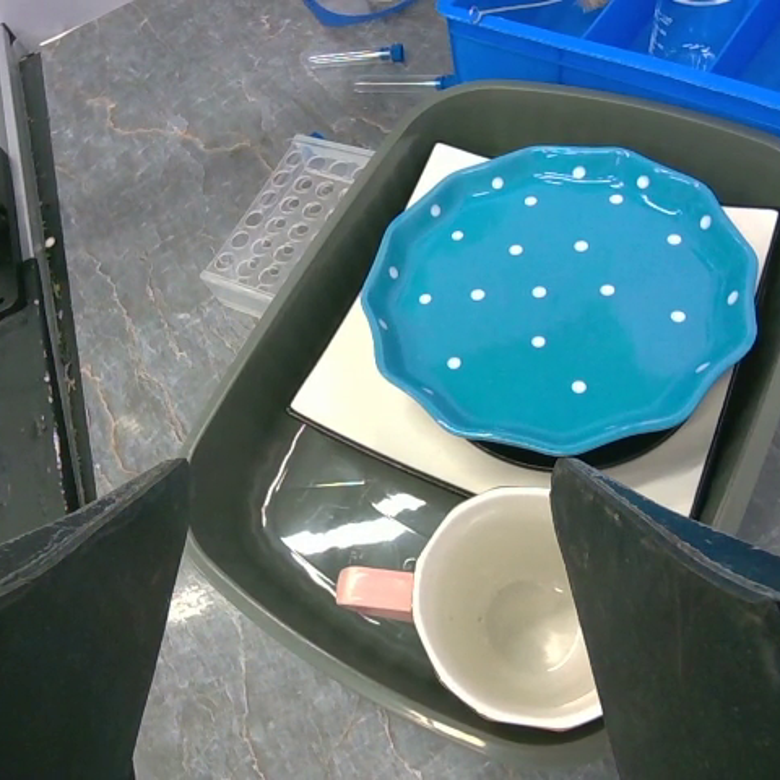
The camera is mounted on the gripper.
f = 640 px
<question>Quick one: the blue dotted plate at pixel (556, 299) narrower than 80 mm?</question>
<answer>No.</answer>
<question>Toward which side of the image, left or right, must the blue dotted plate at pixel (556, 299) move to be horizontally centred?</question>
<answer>Left.</answer>
